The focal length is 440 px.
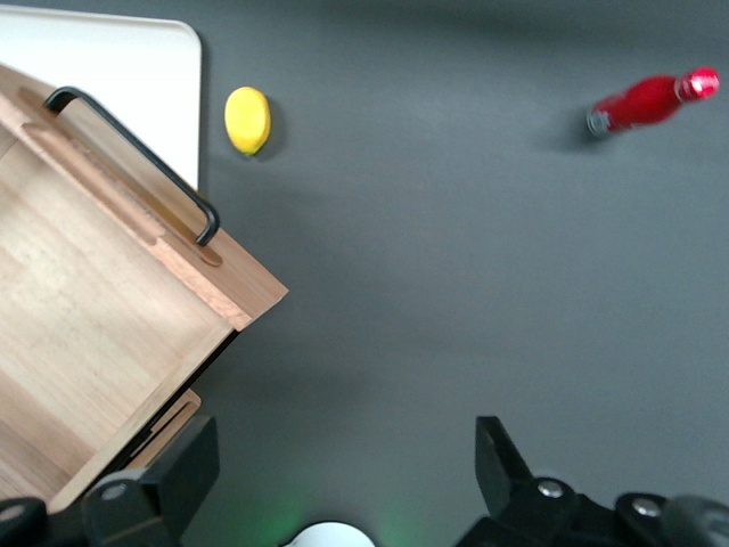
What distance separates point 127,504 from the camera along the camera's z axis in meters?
0.093

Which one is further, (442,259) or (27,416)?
(442,259)

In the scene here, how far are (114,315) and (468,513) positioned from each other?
603 mm

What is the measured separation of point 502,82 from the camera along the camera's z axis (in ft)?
1.918

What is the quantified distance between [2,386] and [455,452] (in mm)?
572

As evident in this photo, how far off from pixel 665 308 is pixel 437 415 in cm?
36.8

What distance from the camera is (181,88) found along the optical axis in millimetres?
592

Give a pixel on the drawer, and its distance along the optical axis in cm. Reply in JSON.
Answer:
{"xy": [81, 308], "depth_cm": 37.7}

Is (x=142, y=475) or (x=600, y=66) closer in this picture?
(x=142, y=475)

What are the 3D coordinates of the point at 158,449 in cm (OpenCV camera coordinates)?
(-25.9, 21.6, 53.5)

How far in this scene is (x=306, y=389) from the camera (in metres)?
0.665

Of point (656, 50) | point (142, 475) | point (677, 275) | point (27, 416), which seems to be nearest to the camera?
point (142, 475)

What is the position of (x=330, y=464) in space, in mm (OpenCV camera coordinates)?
(-61, 298, 684)

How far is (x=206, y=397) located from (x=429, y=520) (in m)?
0.404

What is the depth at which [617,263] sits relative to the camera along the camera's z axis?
24.51 inches

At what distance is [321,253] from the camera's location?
2.065 ft

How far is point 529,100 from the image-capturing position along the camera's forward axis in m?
0.588

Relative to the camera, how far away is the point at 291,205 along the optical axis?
0.619 m
